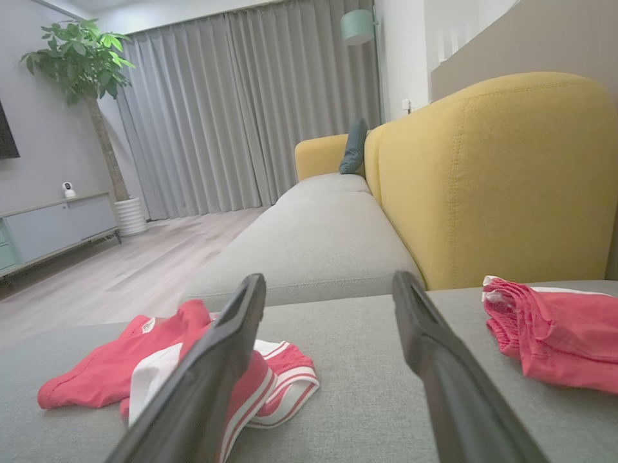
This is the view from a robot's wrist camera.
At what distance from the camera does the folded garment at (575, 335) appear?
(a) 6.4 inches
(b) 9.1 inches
b
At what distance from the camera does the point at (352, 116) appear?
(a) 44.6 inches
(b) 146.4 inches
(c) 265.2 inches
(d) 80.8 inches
b
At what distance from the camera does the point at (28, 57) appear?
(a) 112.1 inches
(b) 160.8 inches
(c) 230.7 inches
a
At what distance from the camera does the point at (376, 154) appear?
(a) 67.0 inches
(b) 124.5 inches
a
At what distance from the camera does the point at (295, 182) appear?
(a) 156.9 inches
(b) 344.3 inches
a
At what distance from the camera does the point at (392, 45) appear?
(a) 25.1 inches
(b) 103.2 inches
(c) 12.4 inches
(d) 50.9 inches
b
